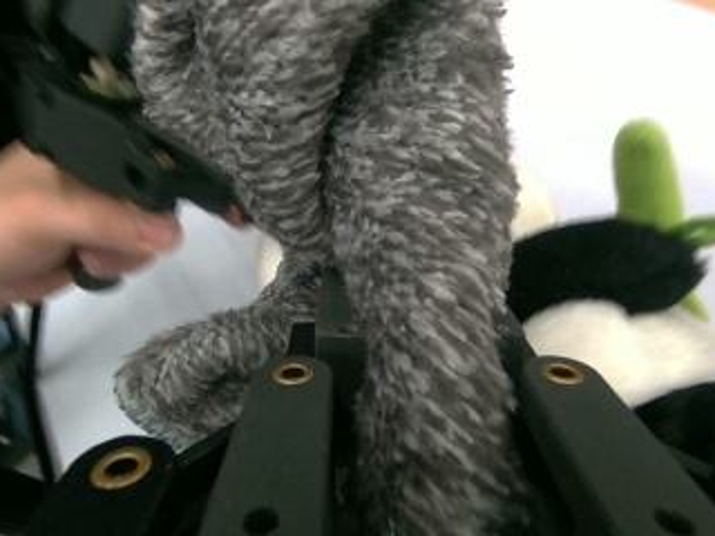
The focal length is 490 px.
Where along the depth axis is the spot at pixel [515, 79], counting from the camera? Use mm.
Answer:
It's 328 mm away.
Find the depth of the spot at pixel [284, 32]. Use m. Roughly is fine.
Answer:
About 0.07 m.
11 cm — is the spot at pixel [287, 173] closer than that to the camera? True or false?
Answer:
true
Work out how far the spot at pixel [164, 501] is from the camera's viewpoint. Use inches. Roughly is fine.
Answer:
About 2 in.
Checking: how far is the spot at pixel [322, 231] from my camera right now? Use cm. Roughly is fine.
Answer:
9 cm, roughly.
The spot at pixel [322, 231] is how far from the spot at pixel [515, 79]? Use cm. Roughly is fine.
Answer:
Estimated: 29 cm.
